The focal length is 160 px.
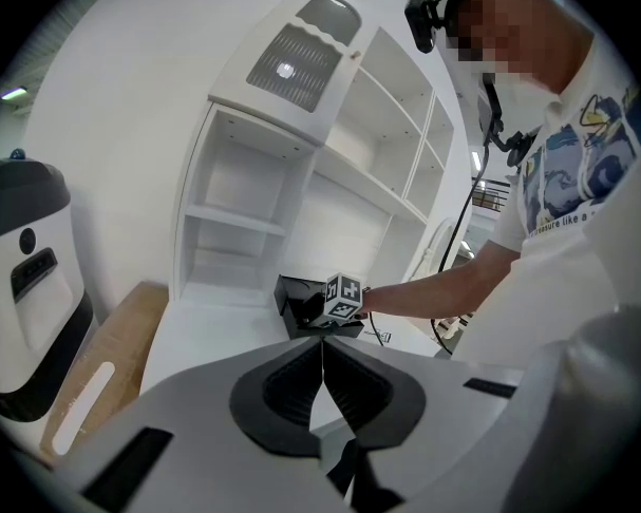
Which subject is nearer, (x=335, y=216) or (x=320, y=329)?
(x=320, y=329)

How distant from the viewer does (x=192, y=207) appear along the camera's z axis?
1.042 ft

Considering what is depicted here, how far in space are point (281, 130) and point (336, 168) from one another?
0.755ft

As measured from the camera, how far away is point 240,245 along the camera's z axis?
0.60 m

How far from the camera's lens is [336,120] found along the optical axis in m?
0.56

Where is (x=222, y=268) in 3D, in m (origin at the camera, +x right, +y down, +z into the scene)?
(-0.394, 0.047, 0.581)

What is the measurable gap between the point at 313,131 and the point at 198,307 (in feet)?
1.82

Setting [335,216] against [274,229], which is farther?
[335,216]

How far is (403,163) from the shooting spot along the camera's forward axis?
1.892 feet

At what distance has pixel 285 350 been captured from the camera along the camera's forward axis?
0.08 meters

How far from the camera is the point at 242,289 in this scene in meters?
0.52

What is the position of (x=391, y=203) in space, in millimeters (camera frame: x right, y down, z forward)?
(317, -242, 661)

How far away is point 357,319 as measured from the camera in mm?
414

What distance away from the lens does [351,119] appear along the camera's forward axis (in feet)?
1.92

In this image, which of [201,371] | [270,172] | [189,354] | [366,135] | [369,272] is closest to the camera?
[201,371]

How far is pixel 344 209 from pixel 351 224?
0.09 m

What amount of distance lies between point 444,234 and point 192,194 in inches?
76.57

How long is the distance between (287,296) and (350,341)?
39.8cm

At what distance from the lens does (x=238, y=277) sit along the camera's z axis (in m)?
0.57

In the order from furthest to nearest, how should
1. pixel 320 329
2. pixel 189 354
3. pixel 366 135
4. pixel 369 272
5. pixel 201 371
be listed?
pixel 369 272, pixel 366 135, pixel 320 329, pixel 189 354, pixel 201 371

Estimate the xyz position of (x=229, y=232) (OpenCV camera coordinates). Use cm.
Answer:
(-34.9, -9.3, 56.3)

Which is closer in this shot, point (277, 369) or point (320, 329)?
point (277, 369)

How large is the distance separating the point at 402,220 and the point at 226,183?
90.7 centimetres
